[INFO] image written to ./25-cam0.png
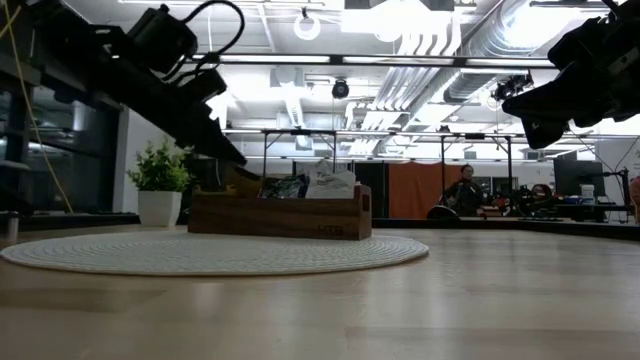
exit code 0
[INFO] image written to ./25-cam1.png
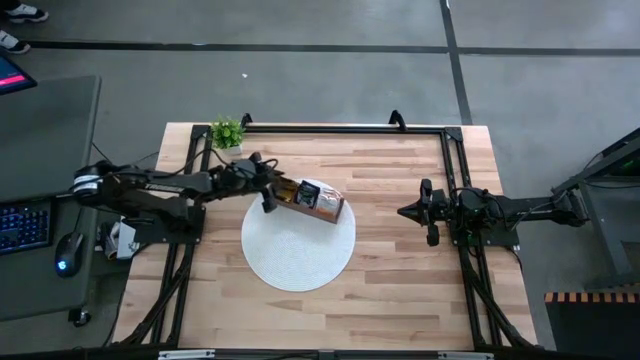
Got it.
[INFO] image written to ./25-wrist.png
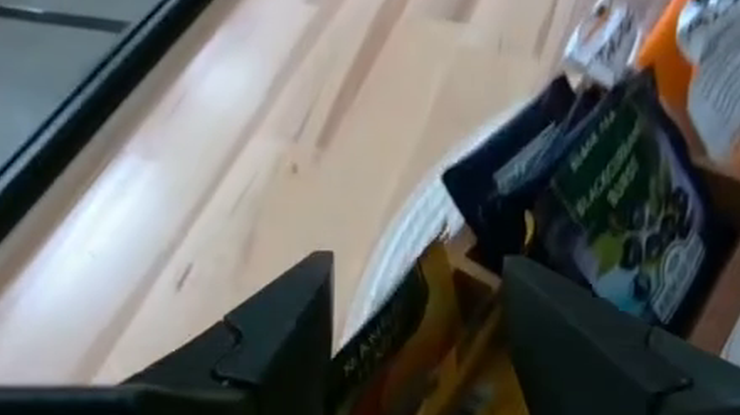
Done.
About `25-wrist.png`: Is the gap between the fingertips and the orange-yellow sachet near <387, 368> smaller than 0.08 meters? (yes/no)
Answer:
yes
